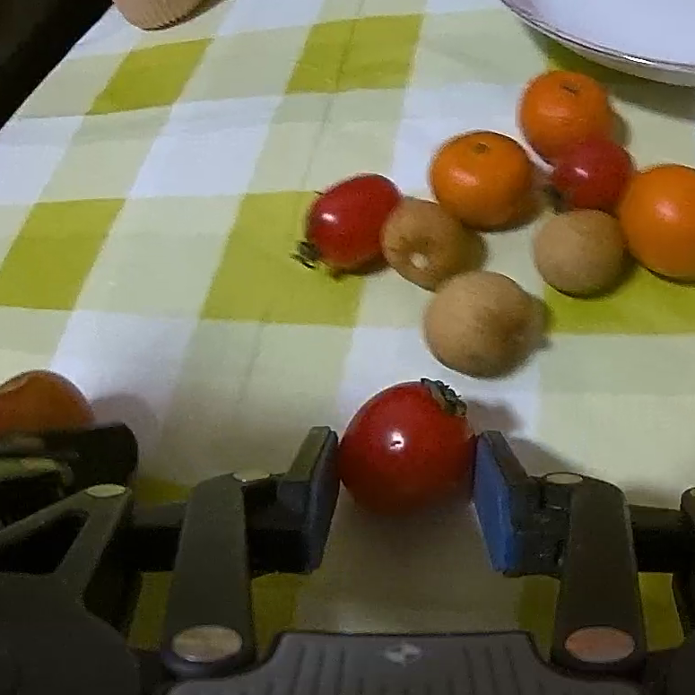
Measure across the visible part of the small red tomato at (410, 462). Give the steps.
True size: about 2.6 cm
Edges: (385, 388), (425, 507)
Apparent size = sqrt((425 - 385)^2 + (507 - 388)^2) = 126 px
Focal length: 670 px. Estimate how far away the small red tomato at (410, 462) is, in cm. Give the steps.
Distance from the camera = focal length * true size / apparent size = 670 * 2.6 / 126 = 13.8 cm
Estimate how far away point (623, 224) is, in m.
0.188
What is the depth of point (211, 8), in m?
0.343
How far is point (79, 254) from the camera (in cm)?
24.9
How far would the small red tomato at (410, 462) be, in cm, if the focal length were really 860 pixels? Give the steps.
Distance from the camera = focal length * true size / apparent size = 860 * 2.6 / 126 = 17.7 cm
